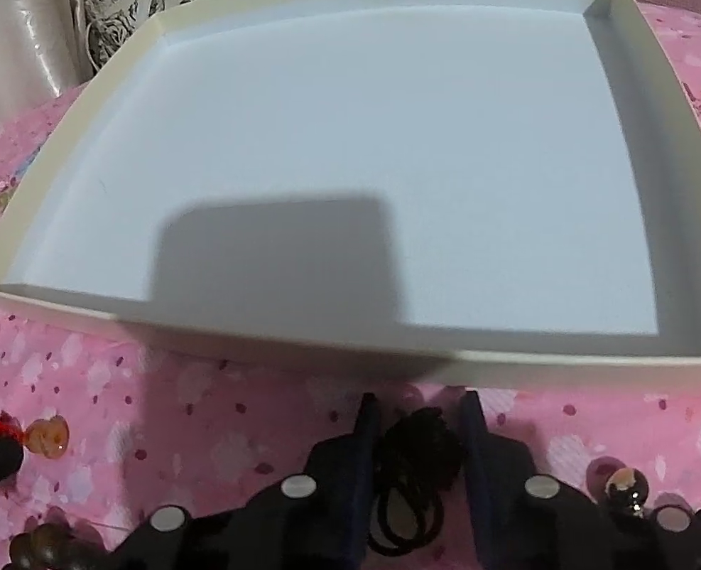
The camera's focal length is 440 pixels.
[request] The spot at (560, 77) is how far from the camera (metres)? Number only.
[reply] 0.182
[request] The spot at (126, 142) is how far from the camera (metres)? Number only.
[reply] 0.238
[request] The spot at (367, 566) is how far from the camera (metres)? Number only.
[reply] 0.107
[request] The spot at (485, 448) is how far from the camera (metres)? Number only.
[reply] 0.086
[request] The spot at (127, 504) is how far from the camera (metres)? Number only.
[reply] 0.132
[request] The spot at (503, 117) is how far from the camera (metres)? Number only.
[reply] 0.175
